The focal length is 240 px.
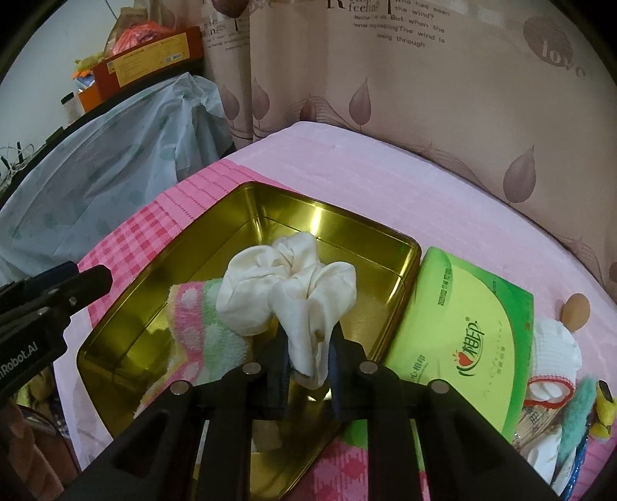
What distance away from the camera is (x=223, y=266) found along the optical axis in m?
0.217

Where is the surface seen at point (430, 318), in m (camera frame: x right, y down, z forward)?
(0.065, 0.030, 0.111)

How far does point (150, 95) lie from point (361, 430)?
818mm

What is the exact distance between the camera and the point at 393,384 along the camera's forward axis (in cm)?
6.8

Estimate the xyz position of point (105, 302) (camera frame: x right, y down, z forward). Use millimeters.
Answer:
(-225, 46, 193)

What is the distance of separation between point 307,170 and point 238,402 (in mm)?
306

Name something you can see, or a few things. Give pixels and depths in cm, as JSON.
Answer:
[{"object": "gold metal tin", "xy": [246, 227], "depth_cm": 24.1}, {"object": "green tissue pack", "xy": [462, 339], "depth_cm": 10.0}, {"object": "cream white scrunchie", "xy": [292, 289], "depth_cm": 11.1}]

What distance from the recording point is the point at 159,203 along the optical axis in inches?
11.53

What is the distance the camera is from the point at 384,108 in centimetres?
31.8

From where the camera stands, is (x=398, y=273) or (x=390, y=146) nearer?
(x=398, y=273)

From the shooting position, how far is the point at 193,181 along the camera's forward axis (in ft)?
1.049

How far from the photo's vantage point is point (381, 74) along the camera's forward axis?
0.276 m

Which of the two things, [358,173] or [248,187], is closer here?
[248,187]

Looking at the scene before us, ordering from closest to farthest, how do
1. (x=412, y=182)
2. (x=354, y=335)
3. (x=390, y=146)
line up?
(x=354, y=335)
(x=412, y=182)
(x=390, y=146)

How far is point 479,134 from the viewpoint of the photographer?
235 mm

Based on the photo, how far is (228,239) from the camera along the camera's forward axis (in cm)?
23.0

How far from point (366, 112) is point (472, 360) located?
1.321ft

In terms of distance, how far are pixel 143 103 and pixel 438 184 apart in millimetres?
758
